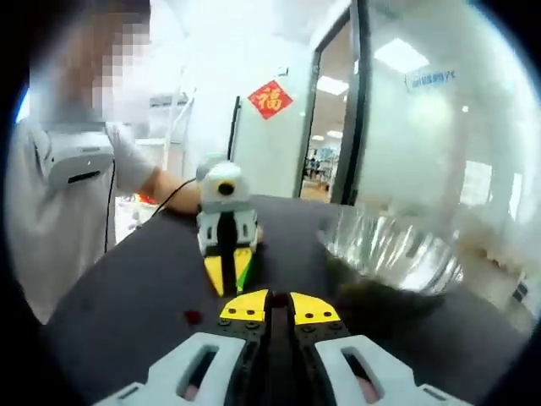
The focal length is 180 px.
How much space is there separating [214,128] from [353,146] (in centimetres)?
149.5

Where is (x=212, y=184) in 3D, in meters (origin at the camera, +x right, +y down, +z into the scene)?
(-0.093, -0.032, 0.235)

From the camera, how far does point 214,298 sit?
6.78 inches

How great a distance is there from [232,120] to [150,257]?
1.723m

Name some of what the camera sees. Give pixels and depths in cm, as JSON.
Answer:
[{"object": "glazed door", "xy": [399, 127], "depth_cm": 51.3}, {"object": "red paper ornament", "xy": [270, 99], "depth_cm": 159.0}]

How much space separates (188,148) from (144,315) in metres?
2.009

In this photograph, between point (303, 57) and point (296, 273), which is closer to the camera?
point (296, 273)

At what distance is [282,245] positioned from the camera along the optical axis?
0.327m

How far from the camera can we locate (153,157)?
142.4 centimetres

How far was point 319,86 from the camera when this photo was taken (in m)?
1.588

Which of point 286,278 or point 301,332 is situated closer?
point 301,332

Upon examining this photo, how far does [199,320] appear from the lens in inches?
5.35

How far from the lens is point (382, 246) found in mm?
224

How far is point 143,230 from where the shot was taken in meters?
0.267

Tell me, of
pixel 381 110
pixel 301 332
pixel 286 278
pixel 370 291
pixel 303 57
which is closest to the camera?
pixel 301 332

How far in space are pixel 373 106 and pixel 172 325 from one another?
0.959m

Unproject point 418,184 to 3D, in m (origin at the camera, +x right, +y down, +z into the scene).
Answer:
(0.448, -0.074, 0.448)

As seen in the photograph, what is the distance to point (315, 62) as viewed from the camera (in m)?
1.454
